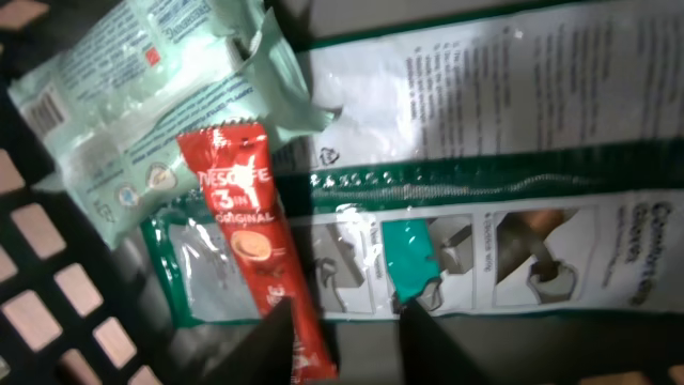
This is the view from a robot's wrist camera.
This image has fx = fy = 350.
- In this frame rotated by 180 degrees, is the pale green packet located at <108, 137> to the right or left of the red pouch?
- right
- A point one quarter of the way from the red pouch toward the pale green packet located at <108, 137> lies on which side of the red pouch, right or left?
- left
